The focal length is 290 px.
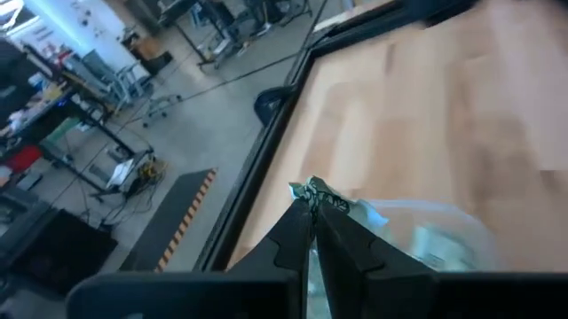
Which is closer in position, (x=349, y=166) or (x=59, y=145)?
(x=349, y=166)

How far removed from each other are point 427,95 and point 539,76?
96 millimetres

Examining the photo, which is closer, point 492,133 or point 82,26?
point 492,133

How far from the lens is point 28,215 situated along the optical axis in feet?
7.014

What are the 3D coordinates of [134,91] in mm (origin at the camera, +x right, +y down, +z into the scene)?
(-2288, -1065, 4297)

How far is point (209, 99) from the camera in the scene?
3507 millimetres

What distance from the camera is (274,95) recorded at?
0.464 m

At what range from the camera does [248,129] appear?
2475 millimetres

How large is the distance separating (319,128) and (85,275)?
2429mm

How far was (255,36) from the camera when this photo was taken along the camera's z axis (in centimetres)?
418.5

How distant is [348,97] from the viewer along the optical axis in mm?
405

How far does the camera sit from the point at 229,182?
82.08 inches

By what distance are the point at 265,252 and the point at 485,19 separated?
0.441 meters

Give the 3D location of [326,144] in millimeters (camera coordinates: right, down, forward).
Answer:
(49, -22, 359)

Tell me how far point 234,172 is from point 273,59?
1.704 meters

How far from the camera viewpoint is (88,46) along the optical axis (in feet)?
13.766

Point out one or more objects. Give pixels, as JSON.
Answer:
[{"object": "Stevia packet", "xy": [317, 192]}]

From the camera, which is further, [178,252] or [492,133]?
[178,252]
